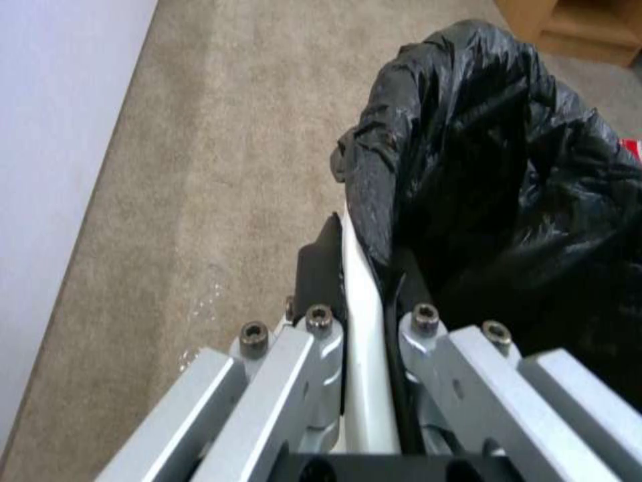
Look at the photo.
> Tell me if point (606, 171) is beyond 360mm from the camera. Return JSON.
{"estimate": false}
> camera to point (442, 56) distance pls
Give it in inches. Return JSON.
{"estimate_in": 5.5}
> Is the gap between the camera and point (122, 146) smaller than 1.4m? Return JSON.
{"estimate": true}
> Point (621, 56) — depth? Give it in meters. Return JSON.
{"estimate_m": 1.099}
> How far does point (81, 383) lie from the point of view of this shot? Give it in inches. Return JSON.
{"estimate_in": 16.1}
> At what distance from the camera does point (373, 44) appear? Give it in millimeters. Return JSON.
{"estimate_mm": 903}
